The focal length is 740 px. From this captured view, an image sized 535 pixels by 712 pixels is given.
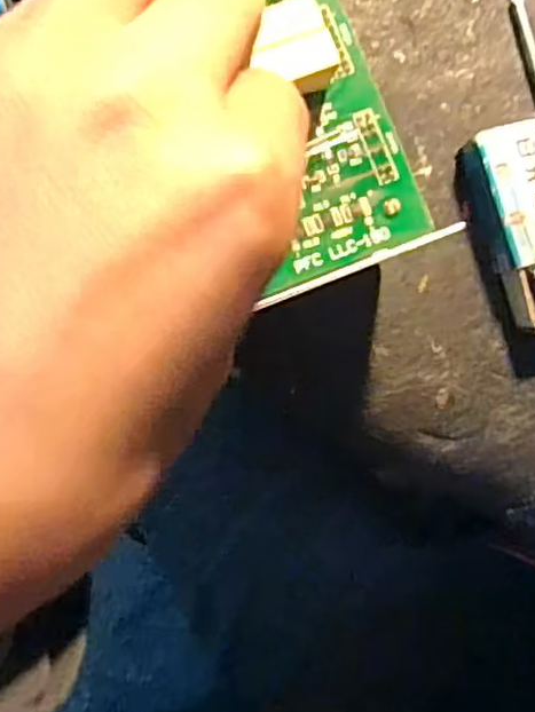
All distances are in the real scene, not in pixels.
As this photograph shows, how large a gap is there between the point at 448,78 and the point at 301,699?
0.998 feet

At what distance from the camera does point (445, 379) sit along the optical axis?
0.26 m

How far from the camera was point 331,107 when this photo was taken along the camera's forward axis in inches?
7.71

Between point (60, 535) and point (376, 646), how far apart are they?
0.33 meters

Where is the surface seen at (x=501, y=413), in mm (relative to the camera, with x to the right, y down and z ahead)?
(79, 18, 262)

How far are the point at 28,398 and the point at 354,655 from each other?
34.2 cm

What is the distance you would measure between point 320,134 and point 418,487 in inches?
9.75

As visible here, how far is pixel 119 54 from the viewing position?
0.11m

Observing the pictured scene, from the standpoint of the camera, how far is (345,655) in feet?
1.33

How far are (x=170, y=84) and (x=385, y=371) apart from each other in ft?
0.56

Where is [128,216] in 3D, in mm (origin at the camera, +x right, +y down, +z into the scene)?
(-19, -20, 102)

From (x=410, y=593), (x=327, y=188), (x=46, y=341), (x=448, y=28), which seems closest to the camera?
(x=46, y=341)

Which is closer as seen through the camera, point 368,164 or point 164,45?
point 164,45

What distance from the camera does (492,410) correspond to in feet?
0.86

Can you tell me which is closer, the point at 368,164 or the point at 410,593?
the point at 368,164

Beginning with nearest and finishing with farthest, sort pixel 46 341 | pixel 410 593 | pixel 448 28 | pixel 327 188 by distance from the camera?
pixel 46 341
pixel 327 188
pixel 448 28
pixel 410 593

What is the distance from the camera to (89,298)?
0.335ft

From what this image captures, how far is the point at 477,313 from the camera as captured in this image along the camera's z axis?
0.857ft

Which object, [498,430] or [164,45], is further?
[498,430]

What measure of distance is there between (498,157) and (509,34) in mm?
57

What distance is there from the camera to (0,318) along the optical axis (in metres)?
0.10

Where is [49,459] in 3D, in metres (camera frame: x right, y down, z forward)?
(-0.029, 0.013, 0.104)

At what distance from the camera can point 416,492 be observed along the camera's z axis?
0.40 meters
